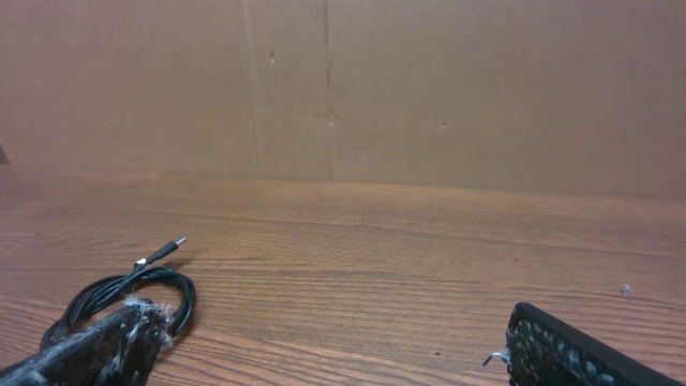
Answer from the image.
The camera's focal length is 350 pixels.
Pick the farther one: point [318, 33] or point [417, 337].
Answer:
point [318, 33]
Which one is deeper in the image, point [578, 224] or point [482, 175]?
Answer:
point [482, 175]
please estimate depth for point [614, 279]
Answer:
378 millimeters
